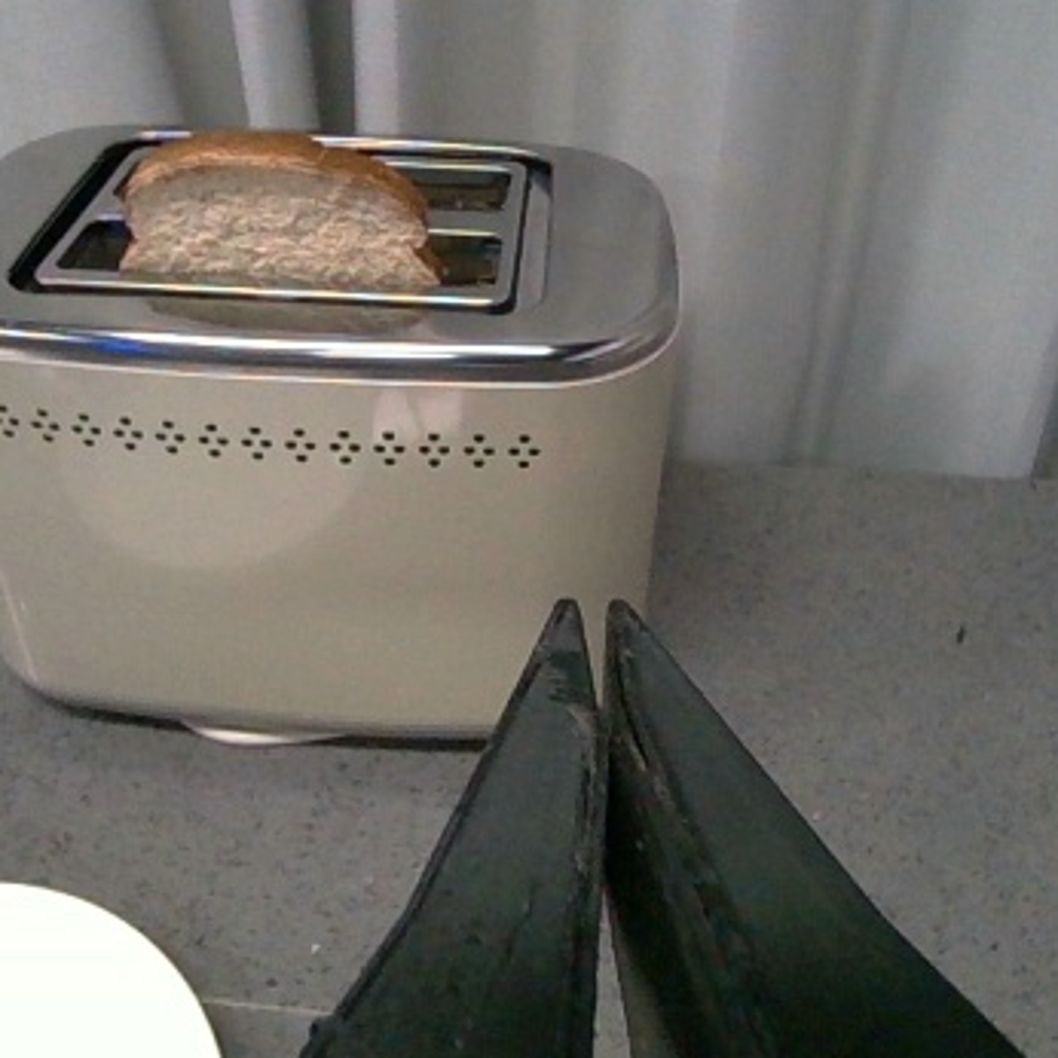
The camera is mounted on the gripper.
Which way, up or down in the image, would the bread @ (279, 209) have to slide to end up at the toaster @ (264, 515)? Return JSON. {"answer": "down"}
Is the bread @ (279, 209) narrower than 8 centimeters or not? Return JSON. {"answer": true}
